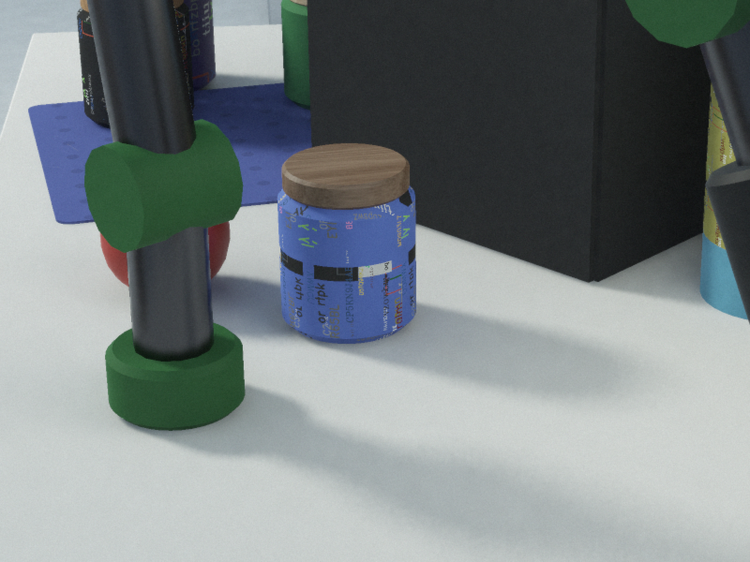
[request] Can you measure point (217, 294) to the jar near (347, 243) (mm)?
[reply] 132 mm.
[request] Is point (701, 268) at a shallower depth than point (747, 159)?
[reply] No.
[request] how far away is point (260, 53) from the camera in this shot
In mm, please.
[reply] 1646 mm.
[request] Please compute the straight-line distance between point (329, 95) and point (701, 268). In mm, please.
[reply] 290 mm.
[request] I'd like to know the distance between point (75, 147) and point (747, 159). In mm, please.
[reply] 860 mm.
